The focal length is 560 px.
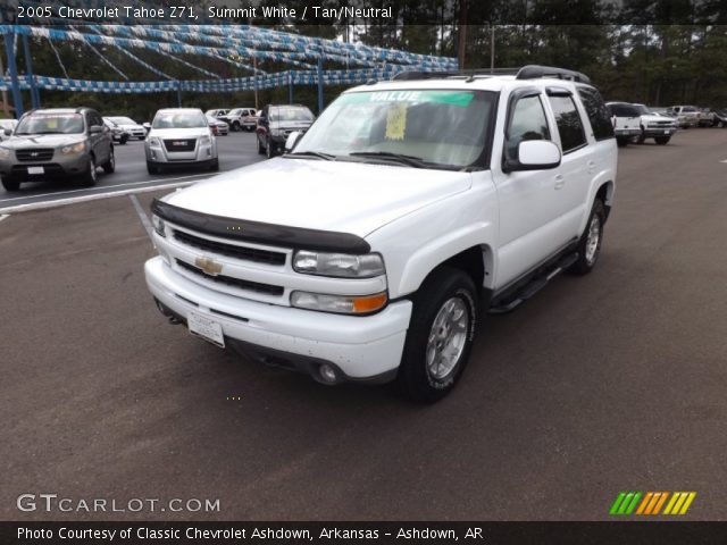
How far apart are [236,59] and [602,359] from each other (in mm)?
54574

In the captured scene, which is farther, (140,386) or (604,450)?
(140,386)

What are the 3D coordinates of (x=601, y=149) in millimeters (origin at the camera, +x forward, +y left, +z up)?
(5461, -2336, 1210)

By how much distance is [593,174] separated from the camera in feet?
17.3

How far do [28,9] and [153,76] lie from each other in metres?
46.9

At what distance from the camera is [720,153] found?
19.7 meters

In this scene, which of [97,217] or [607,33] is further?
[607,33]

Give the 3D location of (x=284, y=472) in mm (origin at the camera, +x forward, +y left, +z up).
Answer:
(2729, 387, -983)

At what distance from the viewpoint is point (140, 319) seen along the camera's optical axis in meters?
4.65

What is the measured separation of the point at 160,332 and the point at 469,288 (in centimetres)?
250

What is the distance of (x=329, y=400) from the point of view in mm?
3379

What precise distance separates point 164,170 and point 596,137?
12691mm

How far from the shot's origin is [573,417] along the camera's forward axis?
320 centimetres

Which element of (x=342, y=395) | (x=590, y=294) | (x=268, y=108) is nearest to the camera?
(x=342, y=395)

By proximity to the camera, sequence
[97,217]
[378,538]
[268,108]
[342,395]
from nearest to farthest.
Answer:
[378,538] < [342,395] < [97,217] < [268,108]

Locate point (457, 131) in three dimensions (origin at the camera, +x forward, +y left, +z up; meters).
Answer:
(3.68, -0.62, 0.94)

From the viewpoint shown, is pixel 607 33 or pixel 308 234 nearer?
pixel 308 234

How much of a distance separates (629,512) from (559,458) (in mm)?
417

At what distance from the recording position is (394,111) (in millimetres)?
3941

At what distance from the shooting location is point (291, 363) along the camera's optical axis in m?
2.79

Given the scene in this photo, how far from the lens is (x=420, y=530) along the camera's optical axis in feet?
7.86

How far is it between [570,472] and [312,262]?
162 centimetres

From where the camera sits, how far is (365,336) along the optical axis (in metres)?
2.62
